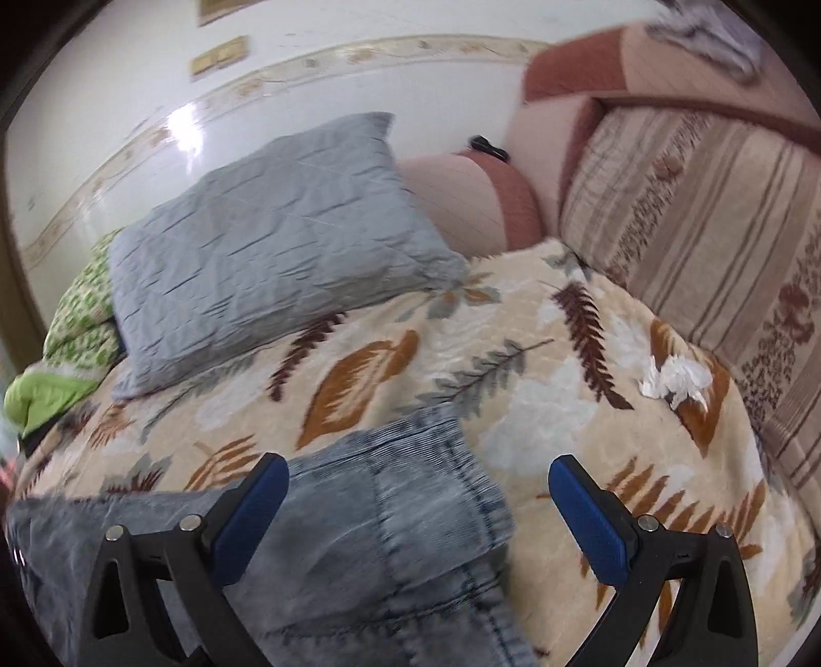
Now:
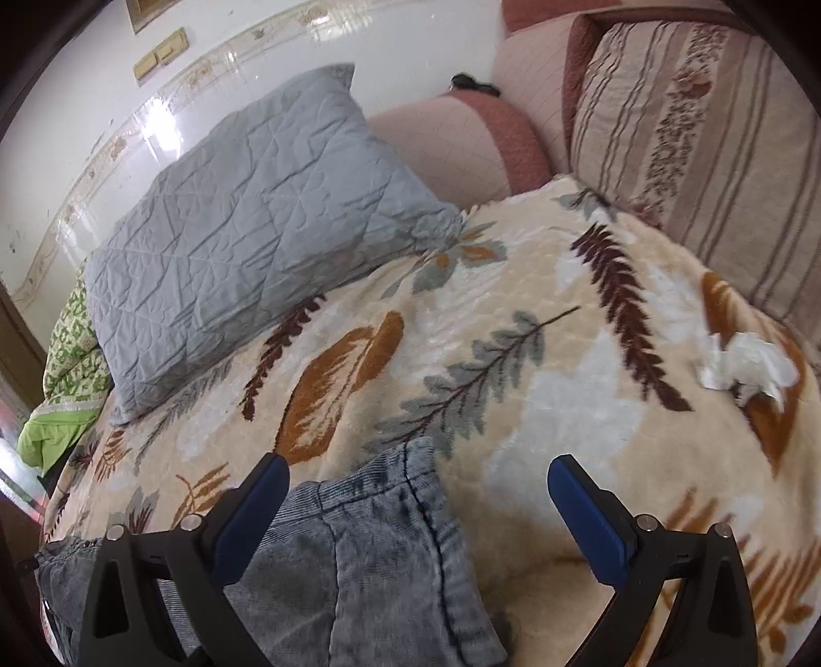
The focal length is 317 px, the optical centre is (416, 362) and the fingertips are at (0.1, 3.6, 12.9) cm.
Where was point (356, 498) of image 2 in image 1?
[402, 436]
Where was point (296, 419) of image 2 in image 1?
[326, 402]
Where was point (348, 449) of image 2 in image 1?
[377, 420]
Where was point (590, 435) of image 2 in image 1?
[558, 420]
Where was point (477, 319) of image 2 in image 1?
[476, 342]
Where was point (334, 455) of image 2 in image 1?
[366, 423]
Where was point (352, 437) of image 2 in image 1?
[381, 412]
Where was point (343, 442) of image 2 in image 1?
[375, 414]
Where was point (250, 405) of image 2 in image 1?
[278, 390]
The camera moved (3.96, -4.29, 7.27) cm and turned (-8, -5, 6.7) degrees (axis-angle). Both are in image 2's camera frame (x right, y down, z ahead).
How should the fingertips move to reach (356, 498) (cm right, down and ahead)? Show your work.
In image 1: (402, 436)
Lens distortion: small
With the camera's turn undone = (402, 436) rotated by (8, 5, -6.7) degrees = (436, 390)
Disparity in y = 390 − 498 = -108 px
Pixels from centre = 390 − 362 = 28 px
Depth = (focal length × move down − pixels from centre × move ahead) / disparity = (317 × (-4.29) − 28 × 7.27) / (-108) = (-1359.93 − 203.56) / (-108) = -1563.49 / (-108) = 14.5 cm
Right of the camera ≈ -2.9 cm
Down from the camera ≈ 6.7 cm
Offset = (right, down, depth) − fingertips = (-2.9, 6.7, 14.5) − (0.1, 3.6, 12.9) = (-3.0, 3.1, 1.6) cm
Would closing now pinch that exact spot? no
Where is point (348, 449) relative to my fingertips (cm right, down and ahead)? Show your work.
In image 1: (377, 420)
Lens distortion: small
With the camera's turn undone = (377, 420) rotated by (8, 5, -6.7) degrees = (410, 377)
Disparity in y = 377 − 449 = -72 px
Pixels from centre = 377 − 362 = 15 px
Depth = (focal length × move down − pixels from centre × move ahead) / disparity = (317 × (-4.29) − 15 × 7.27) / (-72) = (-1359.93 − 109.05) / (-72) = -1468.98 / (-72) = 20.4 cm
Right of the camera ≈ -4.6 cm
Down from the camera ≈ 5.9 cm
Offset = (right, down, depth) − fingertips = (-4.6, 5.9, 20.4) − (0.1, 3.6, 12.9) = (-4.7, 2.3, 7.5) cm
Would closing now pinch that exact spot? no
